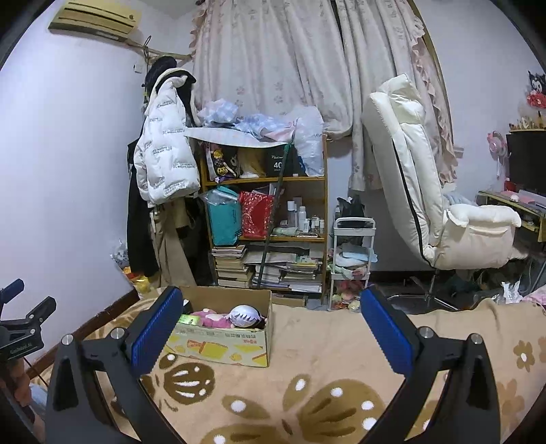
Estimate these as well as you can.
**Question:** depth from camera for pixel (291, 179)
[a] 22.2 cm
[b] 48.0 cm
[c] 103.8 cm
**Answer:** c

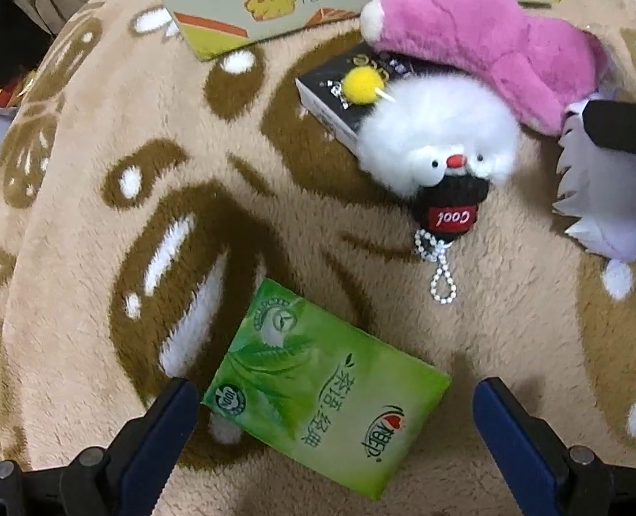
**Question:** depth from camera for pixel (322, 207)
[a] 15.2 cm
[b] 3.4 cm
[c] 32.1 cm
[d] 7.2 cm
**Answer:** a

